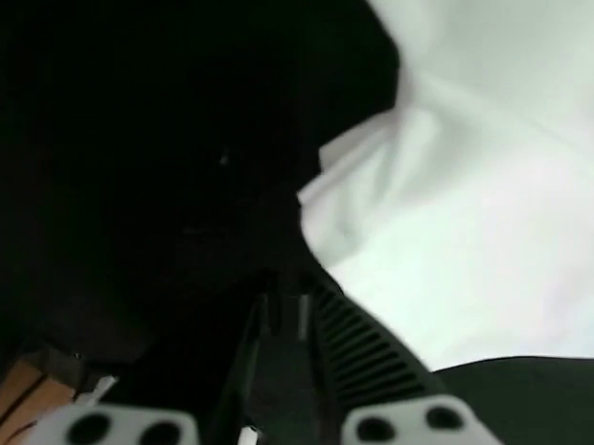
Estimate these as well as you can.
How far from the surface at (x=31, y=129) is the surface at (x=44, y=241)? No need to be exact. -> 0.06 m
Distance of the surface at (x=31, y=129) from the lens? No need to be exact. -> 0.14 m
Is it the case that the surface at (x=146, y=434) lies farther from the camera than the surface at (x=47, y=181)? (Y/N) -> N
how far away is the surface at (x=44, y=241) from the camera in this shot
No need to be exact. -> 0.17 m
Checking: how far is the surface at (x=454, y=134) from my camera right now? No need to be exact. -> 0.12 m
